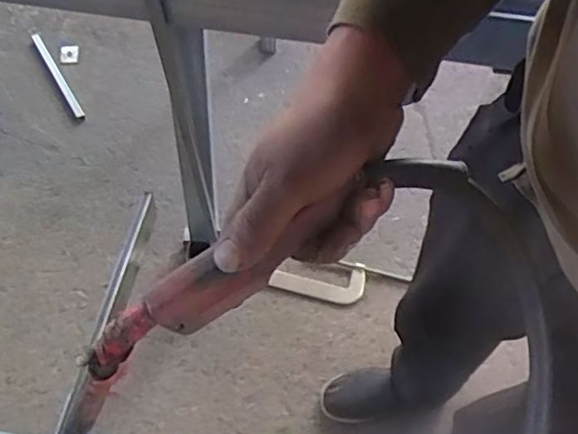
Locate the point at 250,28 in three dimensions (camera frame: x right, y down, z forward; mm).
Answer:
(-50, -243, 756)

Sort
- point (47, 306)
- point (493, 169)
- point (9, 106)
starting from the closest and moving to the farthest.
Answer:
point (493, 169), point (47, 306), point (9, 106)

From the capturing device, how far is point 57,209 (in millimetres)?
1486

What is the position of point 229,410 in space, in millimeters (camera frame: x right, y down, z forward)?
(-124, 404, 1223)

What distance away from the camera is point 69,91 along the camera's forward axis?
1705mm

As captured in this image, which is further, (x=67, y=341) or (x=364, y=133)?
(x=67, y=341)

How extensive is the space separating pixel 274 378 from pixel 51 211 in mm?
712

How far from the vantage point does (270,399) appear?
123.7 cm

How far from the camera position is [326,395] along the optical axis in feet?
3.896

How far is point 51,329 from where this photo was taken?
4.297ft

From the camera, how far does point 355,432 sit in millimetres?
1199

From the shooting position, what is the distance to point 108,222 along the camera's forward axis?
4.857 feet

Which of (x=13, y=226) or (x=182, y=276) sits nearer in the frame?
(x=182, y=276)

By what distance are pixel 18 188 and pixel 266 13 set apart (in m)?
1.053

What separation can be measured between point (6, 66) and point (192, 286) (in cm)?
171.3

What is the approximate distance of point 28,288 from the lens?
136.7 centimetres

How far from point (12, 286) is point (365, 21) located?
1286 millimetres

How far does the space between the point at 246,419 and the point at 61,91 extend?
1094 millimetres

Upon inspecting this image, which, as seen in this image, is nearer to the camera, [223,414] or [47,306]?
[223,414]

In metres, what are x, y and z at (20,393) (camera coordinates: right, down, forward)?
(-0.566, 0.372, 1.233)

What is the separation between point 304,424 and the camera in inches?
47.49

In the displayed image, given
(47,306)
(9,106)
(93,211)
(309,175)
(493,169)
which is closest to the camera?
(309,175)

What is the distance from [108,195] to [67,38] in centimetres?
64.5
